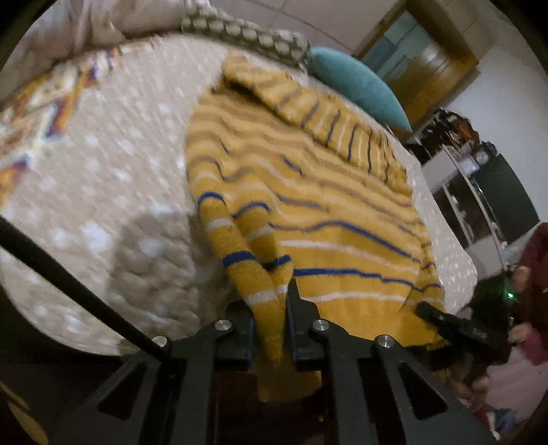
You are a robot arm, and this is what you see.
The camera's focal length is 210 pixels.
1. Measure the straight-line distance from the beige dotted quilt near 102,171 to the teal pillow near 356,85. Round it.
68 centimeters
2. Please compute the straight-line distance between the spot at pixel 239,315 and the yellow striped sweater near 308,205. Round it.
13 centimeters
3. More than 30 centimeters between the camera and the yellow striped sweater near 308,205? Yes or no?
no
